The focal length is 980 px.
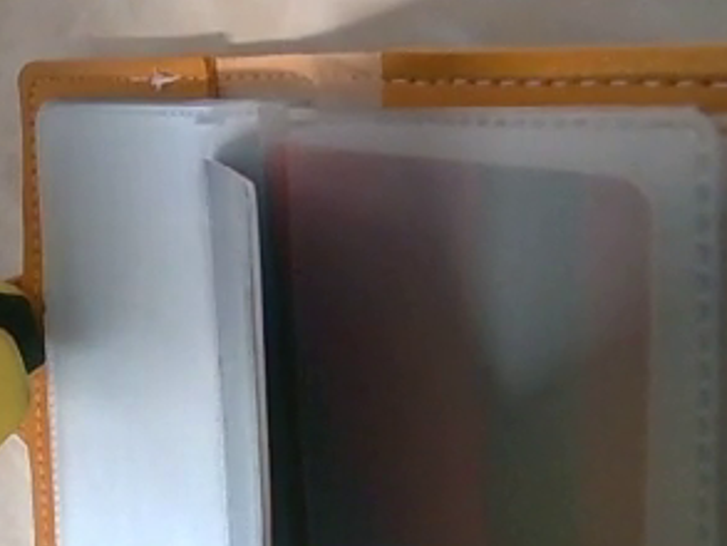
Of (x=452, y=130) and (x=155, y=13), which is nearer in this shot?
(x=452, y=130)

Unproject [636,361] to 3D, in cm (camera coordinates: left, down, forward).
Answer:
(-2.2, 0.7, 8.3)

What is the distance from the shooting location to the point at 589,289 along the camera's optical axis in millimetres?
85

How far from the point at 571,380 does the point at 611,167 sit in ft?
0.062

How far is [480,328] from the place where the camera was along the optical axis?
3.70 inches

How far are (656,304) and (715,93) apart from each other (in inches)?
0.68

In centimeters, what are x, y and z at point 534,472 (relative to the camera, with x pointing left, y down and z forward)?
(-1.6, 1.8, 9.2)

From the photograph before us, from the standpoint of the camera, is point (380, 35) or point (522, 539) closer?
point (522, 539)

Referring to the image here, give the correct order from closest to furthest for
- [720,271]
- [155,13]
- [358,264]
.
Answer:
[720,271] < [358,264] < [155,13]

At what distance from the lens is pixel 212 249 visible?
0.414ft

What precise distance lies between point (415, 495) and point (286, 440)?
0.018m

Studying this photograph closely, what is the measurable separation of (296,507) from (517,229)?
0.146ft

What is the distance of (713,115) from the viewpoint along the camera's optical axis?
3.06 inches

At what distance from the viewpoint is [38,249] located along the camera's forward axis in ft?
0.564

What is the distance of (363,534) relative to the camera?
109 mm

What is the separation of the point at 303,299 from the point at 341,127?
0.020 meters

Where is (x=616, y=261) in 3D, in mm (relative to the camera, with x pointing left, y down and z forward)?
(-21, -1, 83)

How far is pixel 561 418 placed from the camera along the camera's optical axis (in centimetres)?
8.9

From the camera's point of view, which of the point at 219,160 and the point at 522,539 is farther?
the point at 219,160

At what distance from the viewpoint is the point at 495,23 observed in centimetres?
10.3

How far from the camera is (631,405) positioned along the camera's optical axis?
84 mm

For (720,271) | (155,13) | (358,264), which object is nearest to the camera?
(720,271)

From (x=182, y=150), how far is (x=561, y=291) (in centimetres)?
6.1
